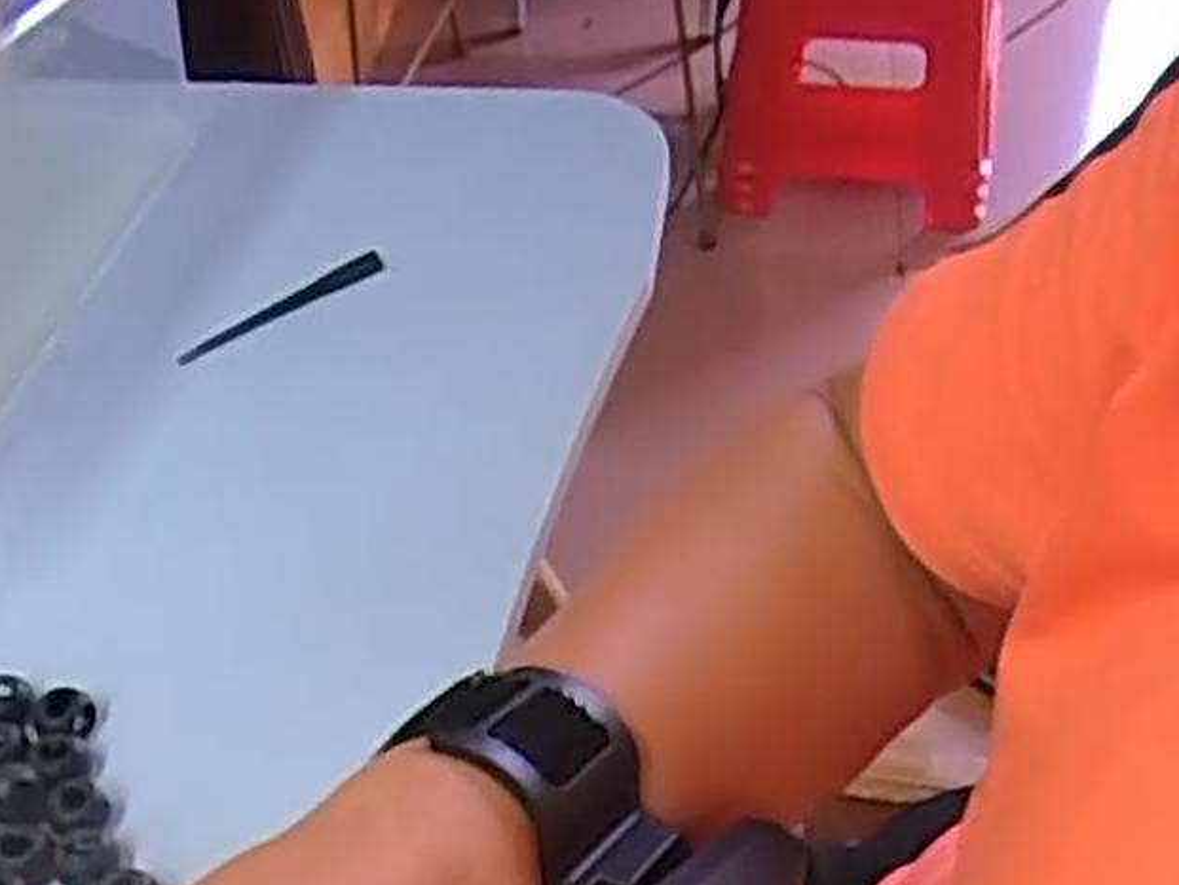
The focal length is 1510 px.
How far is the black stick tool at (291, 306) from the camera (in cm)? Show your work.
Opposite edges: (177, 361), (382, 258)
Real size across the view ≈ 8.9 cm
Size in the image = sqrt((382 - 177)^2 + (361 - 258)^2) = 229 px
Distance = focal length * real size / size in the image = 1510 * 8.9 / 229 = 58.7 cm
